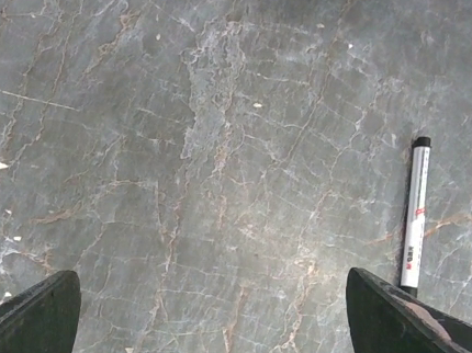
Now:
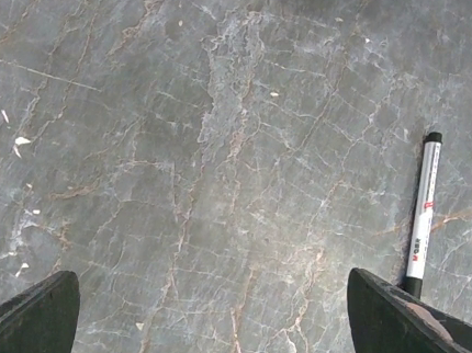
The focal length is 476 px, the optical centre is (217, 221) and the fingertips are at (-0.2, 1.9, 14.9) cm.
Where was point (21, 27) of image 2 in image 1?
out of view
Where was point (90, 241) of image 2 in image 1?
[74, 266]
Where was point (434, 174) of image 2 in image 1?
[424, 180]
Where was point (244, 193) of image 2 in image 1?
[231, 208]
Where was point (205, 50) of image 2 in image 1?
[185, 64]
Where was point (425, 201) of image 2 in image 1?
[416, 207]
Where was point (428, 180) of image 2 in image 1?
[419, 186]
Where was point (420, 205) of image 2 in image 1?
[412, 212]
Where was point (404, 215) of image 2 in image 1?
[395, 223]
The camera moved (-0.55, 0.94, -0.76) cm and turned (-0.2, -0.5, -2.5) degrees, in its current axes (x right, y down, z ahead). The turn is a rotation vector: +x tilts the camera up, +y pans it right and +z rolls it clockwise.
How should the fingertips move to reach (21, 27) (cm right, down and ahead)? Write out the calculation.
In image 1: out of view, so can't triangulate
Depth by eye ≈ 28.0 cm
Right of the camera = (x - centre x) * depth / focal length = (21 - 217) * 28.0 / 476 = -11.5 cm
Down from the camera = (y - centre y) * depth / focal length = (27 - 221) * 28.0 / 476 = -11.4 cm
Offset = (right, down, depth) - fingertips = (-11.5, -11.4, 28.0) - (-0.2, 1.9, 14.9) = (-11.3, -13.3, 13.1) cm
Between the fingers? no
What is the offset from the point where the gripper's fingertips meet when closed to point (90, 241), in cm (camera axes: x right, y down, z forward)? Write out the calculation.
In image 1: (74, 266)
Lens distortion: small
Corrected for the turn = (74, 266) rotated by (0.2, 0.5, 2.5) degrees = (77, 258)
Shift in y = 258 - 241 = 17 px
Pixels from centre = 258 - 221 = 37 px
Depth = (focal length * move down - pixels from centre * move ahead) / shift = (476 * 0.94 - 37 * (-0.76)) / 17 = (447.44 - (-28.12)) / 17 = 475.56 / 17 = 28.0 cm
Right of the camera = (x - centre x) * depth / focal length = (90 - 217) * 28.0 / 476 = -7.5 cm
Down from the camera = (y - centre y) * depth / focal length = (241 - 221) * 28.0 / 476 = 1.2 cm
Offset = (right, down, depth) - fingertips = (-7.5, 1.2, 28.0) - (-0.2, 1.9, 14.9) = (-7.3, -0.7, 13.1) cm
Between the fingers? no
